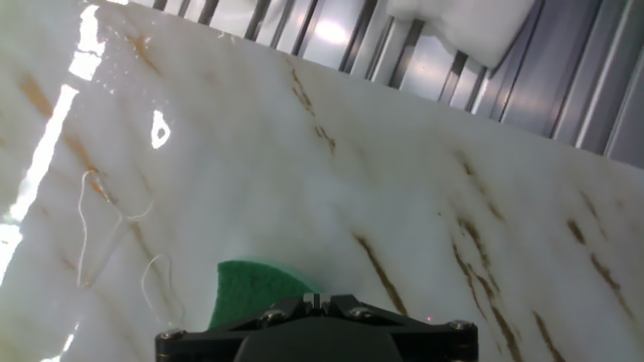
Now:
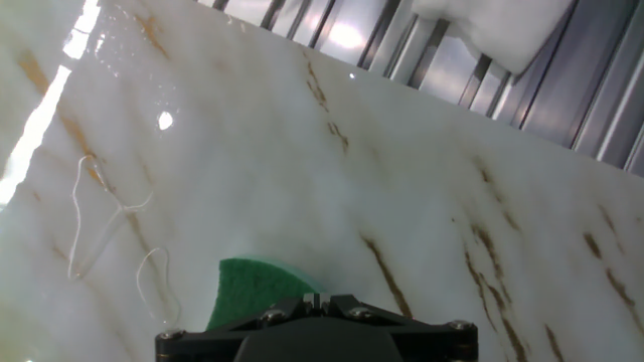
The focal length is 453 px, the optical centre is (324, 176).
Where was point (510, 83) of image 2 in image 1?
[487, 77]
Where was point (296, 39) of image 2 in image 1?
[279, 47]
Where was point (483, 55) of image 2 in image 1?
[459, 52]
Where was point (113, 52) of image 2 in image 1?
[107, 72]
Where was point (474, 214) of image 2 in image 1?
[459, 207]
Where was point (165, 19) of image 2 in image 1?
[155, 37]
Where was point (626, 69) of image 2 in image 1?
[602, 58]
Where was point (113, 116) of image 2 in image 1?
[111, 131]
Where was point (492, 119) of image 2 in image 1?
[472, 113]
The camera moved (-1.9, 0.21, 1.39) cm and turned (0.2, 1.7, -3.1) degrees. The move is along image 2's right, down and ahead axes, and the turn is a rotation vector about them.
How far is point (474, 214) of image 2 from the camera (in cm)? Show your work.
In image 1: (459, 207)
Lens distortion: small
With the camera's turn undone = (459, 207) rotated by (-0.2, -1.7, 3.1) degrees = (443, 215)
Parallax in x = 443 - 474 = -31 px
Pixels from centre = 443 - 324 = 119 px
Depth = (focal length * move right - pixels from centre * move ahead) / parallax = (453 * (-1.9) - 119 * 1.39) / (-31) = (-860.7 - 165.41) / (-31) = -1026.11 / (-31) = 33.1 cm
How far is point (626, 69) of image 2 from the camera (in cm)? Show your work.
In image 1: (602, 58)
Lens distortion: small
With the camera's turn undone = (602, 58) rotated by (-0.2, -1.7, 3.1) degrees = (589, 76)
Parallax in x = 589 - 626 = -37 px
Pixels from centre = 589 - 324 = 265 px
Depth = (focal length * move right - pixels from centre * move ahead) / parallax = (453 * (-1.9) - 265 * 1.39) / (-37) = (-860.7 - 368.35) / (-37) = -1229.05 / (-37) = 33.2 cm
